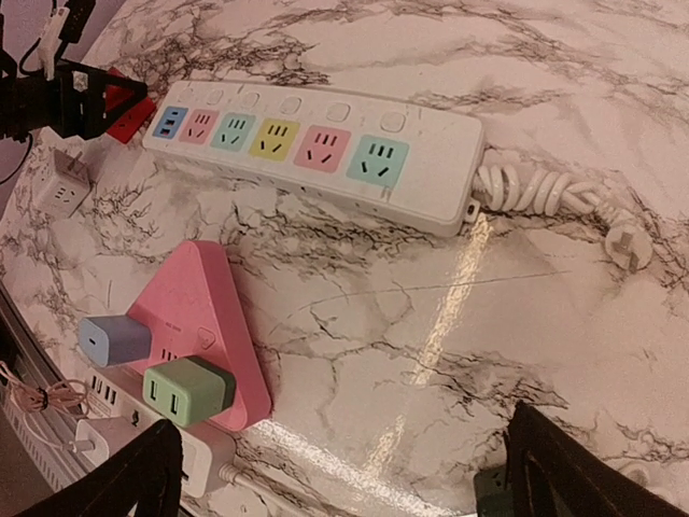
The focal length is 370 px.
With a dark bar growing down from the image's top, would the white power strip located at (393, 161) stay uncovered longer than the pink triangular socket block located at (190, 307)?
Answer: no
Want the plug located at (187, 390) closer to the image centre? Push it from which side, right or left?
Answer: left
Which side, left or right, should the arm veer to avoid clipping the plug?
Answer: right
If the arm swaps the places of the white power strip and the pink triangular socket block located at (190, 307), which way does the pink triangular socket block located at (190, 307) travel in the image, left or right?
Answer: right
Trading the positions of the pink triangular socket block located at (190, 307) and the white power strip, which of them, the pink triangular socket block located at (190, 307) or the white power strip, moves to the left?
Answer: the white power strip
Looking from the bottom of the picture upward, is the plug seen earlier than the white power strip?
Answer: yes
